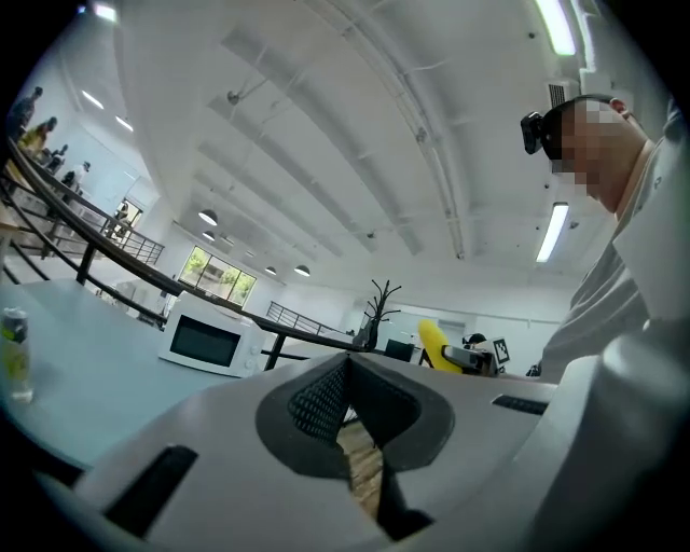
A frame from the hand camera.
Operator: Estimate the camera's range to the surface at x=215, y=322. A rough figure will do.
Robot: Somewhere near 55 centimetres.
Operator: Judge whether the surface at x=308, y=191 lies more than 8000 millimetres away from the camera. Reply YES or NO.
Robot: NO
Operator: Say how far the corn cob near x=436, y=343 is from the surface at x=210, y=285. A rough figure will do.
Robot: It comes to 825 centimetres.
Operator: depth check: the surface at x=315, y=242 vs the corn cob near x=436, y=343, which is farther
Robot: The surface at x=315, y=242 is further away.
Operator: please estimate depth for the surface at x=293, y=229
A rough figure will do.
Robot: Looks like 542 centimetres.
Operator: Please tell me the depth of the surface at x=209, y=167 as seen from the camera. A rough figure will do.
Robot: Maybe 330 centimetres.
